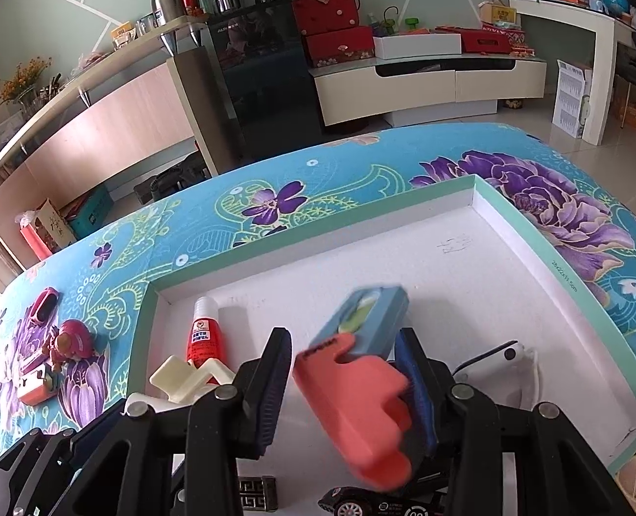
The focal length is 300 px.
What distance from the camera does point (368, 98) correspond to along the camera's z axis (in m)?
1.15

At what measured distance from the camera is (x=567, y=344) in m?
0.13

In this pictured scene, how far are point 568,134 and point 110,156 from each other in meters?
2.41

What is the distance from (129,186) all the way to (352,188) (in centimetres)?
173.2

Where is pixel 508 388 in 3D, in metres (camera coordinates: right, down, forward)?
(0.104, 0.073, 0.130)

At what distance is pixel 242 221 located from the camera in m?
0.29

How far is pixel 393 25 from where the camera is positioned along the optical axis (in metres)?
1.17

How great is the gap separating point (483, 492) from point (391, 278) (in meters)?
0.17

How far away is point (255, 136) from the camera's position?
1164mm

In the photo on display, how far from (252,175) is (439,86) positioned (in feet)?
3.99

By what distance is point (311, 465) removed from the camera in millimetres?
133

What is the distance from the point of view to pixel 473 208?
0.23 metres

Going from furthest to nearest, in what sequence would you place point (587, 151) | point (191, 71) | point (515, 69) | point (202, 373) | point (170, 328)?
point (515, 69), point (587, 151), point (191, 71), point (170, 328), point (202, 373)

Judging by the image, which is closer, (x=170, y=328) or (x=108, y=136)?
(x=170, y=328)

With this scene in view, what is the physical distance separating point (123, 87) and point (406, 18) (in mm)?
1446

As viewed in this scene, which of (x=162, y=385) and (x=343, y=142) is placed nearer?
(x=162, y=385)

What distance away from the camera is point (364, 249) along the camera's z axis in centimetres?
23.1

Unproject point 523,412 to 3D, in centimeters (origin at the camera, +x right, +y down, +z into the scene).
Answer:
(5.7, 4.4, 6.2)

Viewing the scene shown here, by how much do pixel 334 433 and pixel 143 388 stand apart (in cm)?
16.3

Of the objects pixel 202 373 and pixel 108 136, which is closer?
pixel 202 373

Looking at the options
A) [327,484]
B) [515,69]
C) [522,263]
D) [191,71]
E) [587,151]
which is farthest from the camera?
[515,69]

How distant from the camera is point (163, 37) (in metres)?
0.65

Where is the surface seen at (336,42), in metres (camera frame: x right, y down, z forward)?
(0.065, -0.972, 1.096)
